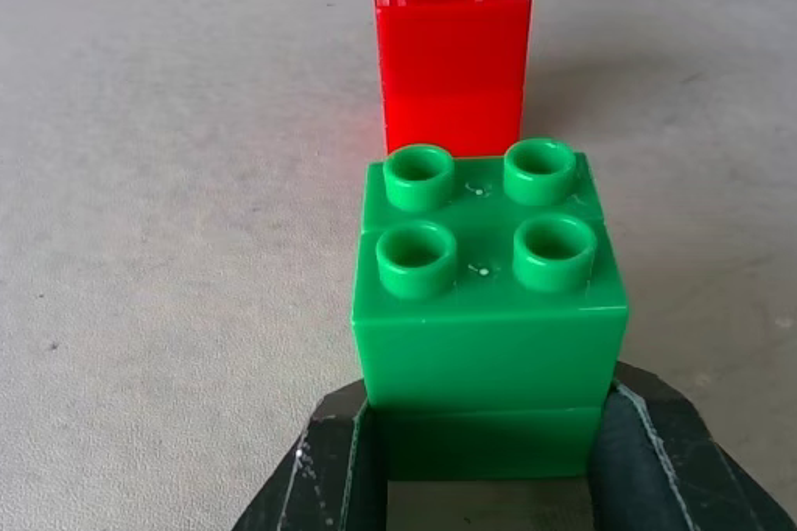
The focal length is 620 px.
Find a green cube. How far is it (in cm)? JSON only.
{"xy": [491, 301], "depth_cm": 7.4}
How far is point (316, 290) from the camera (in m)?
0.128
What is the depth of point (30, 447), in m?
0.107
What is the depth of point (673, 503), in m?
0.065
